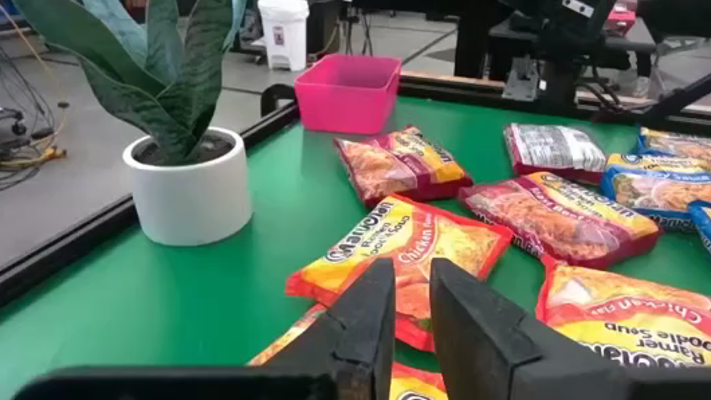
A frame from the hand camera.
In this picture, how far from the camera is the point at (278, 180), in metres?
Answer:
0.482 m
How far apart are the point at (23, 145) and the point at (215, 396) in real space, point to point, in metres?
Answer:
3.288 m
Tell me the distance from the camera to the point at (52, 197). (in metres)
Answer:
2.162 m
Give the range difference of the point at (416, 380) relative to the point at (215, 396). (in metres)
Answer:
0.212 m
